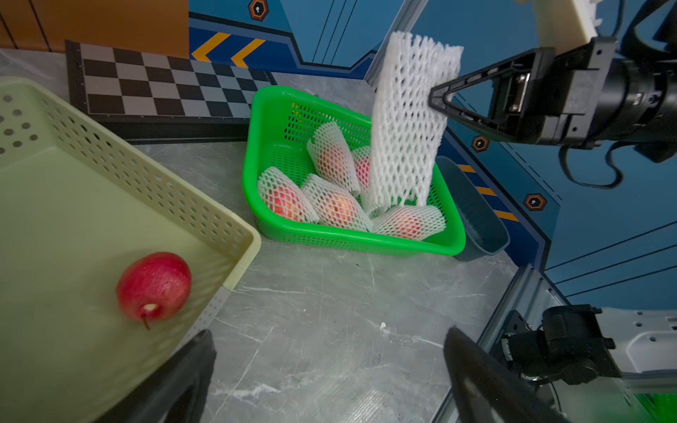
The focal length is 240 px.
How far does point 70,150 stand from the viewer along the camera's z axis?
288 mm

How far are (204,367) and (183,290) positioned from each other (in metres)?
0.178

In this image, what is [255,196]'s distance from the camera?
26.7 cm

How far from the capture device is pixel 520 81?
0.192 metres

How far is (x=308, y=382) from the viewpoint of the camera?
0.281 meters

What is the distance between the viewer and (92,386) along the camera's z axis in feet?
0.676

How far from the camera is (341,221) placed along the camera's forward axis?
36.1 cm

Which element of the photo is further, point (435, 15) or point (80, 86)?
point (435, 15)

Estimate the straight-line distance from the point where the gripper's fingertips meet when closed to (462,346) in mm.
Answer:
49

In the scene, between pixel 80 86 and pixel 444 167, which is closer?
pixel 80 86

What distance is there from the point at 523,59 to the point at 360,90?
2.044 feet

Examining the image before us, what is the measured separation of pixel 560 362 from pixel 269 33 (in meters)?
0.795

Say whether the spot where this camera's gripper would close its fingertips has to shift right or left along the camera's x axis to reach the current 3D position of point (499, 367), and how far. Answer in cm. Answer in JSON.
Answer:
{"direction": "right", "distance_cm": 5.2}

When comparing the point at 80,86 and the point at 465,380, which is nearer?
the point at 465,380

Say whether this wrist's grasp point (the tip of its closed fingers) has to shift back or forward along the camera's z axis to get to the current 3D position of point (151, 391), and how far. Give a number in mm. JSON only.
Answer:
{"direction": "back", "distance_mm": 33}

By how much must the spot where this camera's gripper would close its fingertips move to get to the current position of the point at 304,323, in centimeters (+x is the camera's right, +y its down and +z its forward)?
(-3.6, 9.2, 21.8)

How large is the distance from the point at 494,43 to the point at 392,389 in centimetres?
75.5

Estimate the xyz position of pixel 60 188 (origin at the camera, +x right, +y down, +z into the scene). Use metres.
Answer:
(-0.311, -0.020, 0.271)

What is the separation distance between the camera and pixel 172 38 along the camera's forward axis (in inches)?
17.98

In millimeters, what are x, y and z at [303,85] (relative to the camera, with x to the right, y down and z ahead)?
(-75, -302, 626)

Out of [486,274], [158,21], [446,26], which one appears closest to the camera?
[158,21]

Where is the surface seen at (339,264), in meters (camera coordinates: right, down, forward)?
(0.013, 0.087, 0.383)

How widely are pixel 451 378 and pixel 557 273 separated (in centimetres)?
75.0

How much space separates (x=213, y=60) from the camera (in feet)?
1.739

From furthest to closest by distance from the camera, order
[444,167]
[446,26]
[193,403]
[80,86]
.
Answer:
[446,26] → [444,167] → [80,86] → [193,403]

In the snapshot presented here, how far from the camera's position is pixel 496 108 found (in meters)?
0.213

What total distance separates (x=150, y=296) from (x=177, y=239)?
9.6cm
